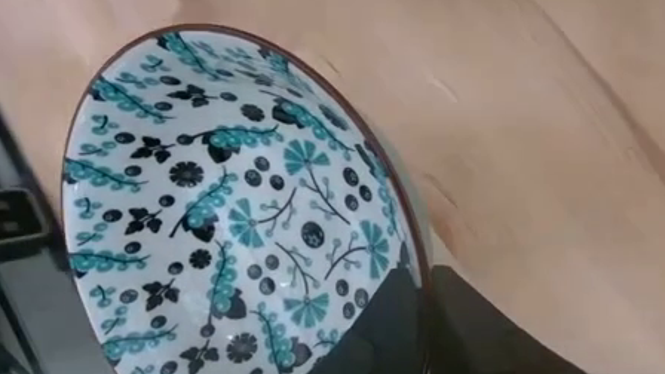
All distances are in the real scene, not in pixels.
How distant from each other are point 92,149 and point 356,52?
0.13 metres

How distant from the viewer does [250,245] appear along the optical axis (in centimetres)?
17.3

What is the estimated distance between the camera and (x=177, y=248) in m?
0.18

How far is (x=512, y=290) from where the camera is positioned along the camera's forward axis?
0.20 meters

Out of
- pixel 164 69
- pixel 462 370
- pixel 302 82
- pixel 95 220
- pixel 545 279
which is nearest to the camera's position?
pixel 462 370

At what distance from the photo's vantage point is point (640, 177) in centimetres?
17.1

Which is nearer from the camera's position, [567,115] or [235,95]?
[235,95]

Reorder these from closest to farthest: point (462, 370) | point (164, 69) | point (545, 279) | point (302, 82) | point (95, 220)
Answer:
point (462, 370)
point (302, 82)
point (164, 69)
point (95, 220)
point (545, 279)

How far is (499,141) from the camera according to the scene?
19.9 cm

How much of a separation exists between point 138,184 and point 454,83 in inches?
5.26

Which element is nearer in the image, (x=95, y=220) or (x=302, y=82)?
(x=302, y=82)

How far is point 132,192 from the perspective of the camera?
172 millimetres

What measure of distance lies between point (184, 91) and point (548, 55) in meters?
0.14

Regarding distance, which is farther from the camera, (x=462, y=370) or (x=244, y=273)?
(x=244, y=273)

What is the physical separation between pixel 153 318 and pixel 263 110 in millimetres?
83

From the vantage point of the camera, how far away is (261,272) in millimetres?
171

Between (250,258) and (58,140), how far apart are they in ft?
0.89

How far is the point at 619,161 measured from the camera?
0.17 metres

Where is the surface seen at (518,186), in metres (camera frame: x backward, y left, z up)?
(-0.195, -0.078, 0.000)

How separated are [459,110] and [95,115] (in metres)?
0.14

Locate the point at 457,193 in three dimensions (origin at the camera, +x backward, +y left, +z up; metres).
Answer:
(-0.210, -0.056, -0.003)

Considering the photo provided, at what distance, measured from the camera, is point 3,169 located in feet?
1.28

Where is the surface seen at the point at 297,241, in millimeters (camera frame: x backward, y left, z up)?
(-164, 11, -19)
